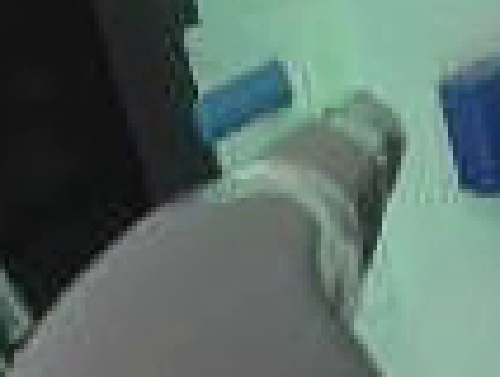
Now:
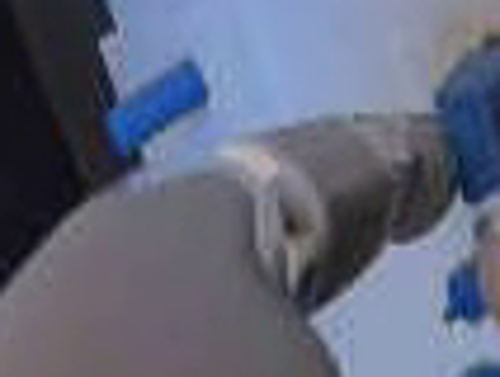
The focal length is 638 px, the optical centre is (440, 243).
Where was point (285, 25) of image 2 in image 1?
[379, 44]
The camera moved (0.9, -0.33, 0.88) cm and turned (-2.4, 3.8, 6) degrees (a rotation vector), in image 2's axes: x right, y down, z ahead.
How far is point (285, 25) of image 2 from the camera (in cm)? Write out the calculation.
Match in image 1: (379, 44)
Lens distortion: too large to triangulate
Depth by eye ≈ 19.2 cm
